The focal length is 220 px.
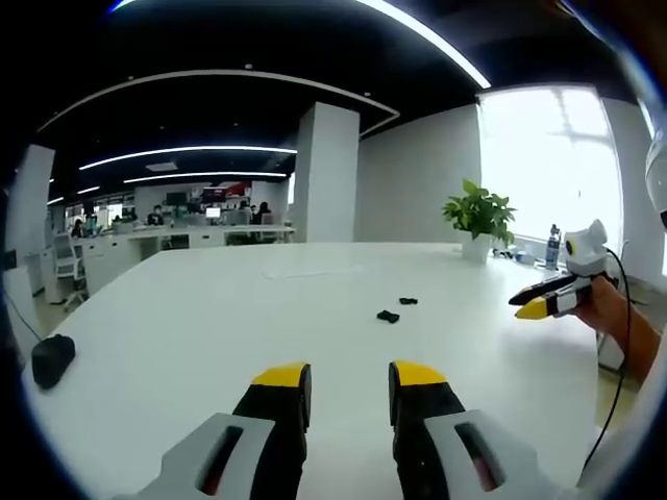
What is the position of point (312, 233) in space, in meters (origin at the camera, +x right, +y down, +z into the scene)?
(-0.401, -0.364, 2.851)

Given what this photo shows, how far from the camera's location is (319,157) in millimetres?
2623

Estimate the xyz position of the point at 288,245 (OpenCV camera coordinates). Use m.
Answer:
(-0.251, -0.076, 0.992)

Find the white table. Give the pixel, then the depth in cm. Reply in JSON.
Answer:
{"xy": [208, 313], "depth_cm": 28.0}

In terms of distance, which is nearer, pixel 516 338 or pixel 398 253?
pixel 516 338

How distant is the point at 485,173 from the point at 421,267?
217.1 cm

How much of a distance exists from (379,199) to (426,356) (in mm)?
3593

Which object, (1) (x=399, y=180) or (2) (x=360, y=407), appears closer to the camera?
(2) (x=360, y=407)

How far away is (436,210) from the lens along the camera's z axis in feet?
8.670

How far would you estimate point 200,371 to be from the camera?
160 millimetres

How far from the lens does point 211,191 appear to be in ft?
13.849

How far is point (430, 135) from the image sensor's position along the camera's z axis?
98.95 inches

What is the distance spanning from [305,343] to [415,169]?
10.366 feet

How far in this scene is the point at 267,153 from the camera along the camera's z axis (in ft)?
15.579

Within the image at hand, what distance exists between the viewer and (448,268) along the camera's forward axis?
681mm

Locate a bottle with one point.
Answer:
[550, 247]

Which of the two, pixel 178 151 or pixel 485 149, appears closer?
pixel 485 149

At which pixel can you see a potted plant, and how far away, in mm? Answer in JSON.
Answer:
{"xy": [479, 214], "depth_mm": 799}

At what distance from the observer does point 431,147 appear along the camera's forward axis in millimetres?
2545

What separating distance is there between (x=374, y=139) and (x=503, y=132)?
233.0cm
